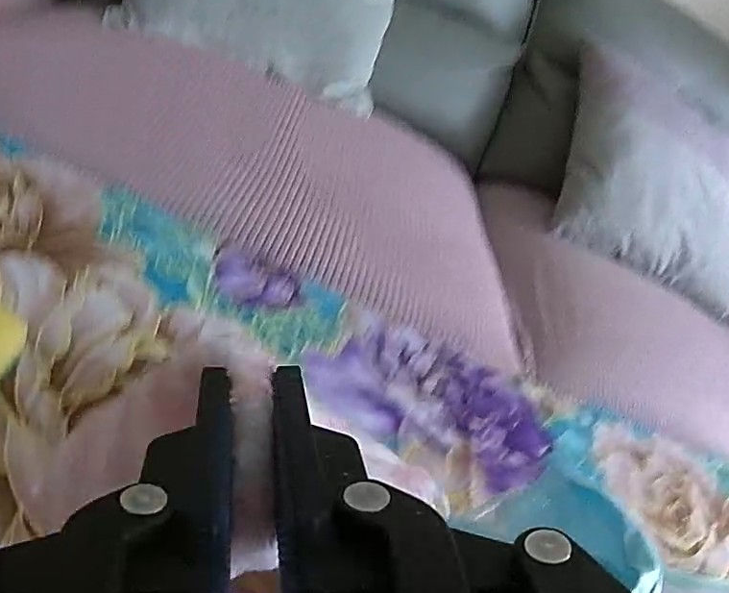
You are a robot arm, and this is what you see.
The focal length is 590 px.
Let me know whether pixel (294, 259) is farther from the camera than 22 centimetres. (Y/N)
Y
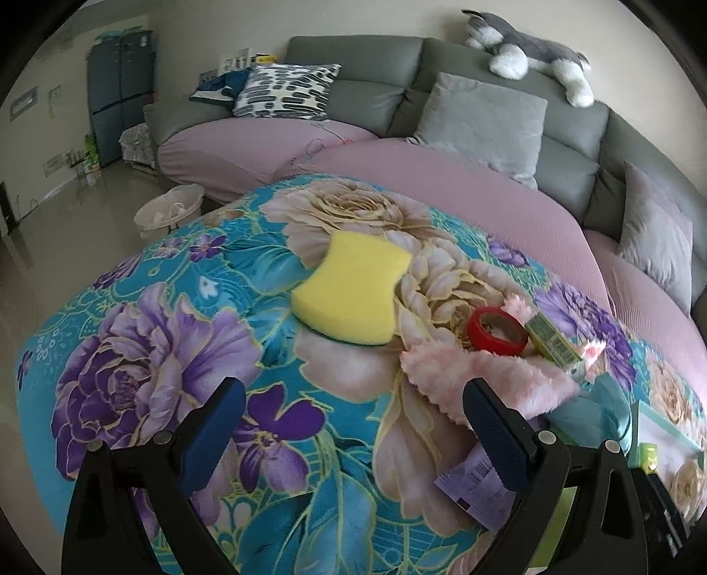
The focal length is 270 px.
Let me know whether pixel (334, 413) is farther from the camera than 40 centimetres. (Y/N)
N
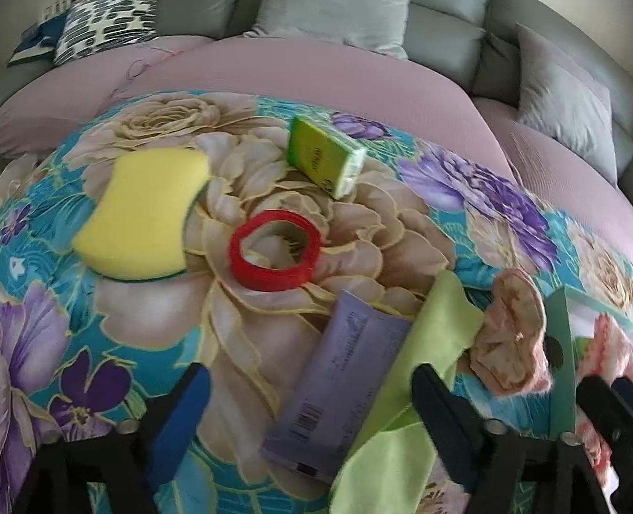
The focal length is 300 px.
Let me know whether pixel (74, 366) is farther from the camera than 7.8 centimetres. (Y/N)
Y
